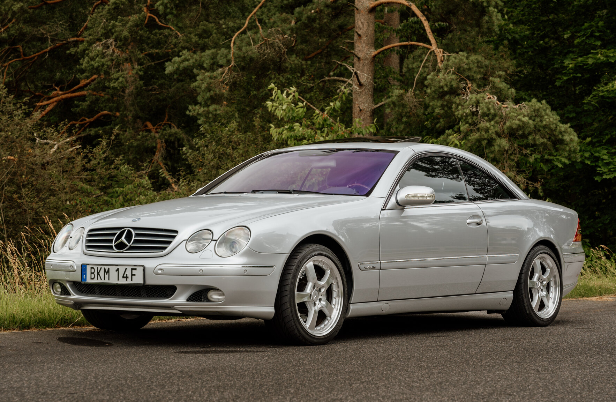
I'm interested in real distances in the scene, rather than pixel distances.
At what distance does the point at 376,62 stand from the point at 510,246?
45.2 m

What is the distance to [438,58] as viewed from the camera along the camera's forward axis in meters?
41.2

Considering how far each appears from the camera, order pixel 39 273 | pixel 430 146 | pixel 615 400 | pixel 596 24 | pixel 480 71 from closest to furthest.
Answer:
pixel 615 400
pixel 430 146
pixel 39 273
pixel 480 71
pixel 596 24

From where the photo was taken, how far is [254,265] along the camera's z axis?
1043 cm

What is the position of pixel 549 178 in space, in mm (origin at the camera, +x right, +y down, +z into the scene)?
(8588, -801, 55165)

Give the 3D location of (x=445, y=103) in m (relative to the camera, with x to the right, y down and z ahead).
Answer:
(3.53, -2.49, 39.59)

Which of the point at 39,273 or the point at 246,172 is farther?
the point at 39,273

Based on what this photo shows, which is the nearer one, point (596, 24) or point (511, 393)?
point (511, 393)

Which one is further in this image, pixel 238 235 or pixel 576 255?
pixel 576 255

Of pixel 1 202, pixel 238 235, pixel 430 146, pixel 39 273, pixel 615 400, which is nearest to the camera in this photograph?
pixel 615 400

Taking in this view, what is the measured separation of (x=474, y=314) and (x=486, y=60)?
2577cm

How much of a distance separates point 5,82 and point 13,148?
31778 mm

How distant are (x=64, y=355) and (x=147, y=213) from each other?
5.71 feet

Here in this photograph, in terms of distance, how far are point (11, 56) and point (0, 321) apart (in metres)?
50.2

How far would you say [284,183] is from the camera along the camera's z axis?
13.2 metres

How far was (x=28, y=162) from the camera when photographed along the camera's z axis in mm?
32971

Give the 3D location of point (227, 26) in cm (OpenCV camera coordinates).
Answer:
(-297, -646, 5729)

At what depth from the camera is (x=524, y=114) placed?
38132 millimetres

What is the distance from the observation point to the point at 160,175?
177 feet

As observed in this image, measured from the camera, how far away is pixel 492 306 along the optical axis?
561 inches

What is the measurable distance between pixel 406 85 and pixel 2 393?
46.0 metres

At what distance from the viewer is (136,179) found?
43567mm

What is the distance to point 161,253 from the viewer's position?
10.5m
